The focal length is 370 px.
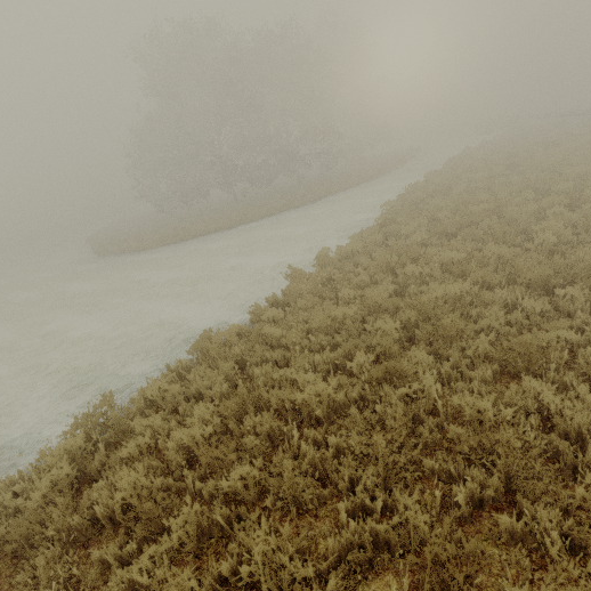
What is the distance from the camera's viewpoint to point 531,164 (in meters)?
17.9

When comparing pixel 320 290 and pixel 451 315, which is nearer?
pixel 451 315

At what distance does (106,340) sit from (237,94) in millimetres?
27172

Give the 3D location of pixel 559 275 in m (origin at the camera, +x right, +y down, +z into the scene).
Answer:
(5.05, -0.37, 7.31)

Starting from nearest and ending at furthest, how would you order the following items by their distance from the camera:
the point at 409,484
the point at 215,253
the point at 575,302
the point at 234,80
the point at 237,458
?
the point at 409,484
the point at 237,458
the point at 575,302
the point at 215,253
the point at 234,80

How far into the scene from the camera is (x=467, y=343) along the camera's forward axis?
6095 millimetres

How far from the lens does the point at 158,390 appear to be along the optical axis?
19.9 feet

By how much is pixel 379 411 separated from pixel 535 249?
645cm

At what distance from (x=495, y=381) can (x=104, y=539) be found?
5466mm

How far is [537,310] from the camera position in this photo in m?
6.10

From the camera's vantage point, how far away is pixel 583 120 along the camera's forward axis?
1174 inches

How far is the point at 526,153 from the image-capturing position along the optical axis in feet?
73.8

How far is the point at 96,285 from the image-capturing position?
752 inches

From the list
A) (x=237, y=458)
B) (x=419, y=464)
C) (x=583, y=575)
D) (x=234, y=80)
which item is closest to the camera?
(x=583, y=575)

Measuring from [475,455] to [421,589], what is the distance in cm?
130

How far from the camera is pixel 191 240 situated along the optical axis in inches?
993

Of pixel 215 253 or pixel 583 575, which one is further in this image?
pixel 215 253

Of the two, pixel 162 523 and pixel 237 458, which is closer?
pixel 162 523

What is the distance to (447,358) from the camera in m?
5.68

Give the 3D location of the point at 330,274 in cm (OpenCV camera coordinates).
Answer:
(96, -59, 1049)
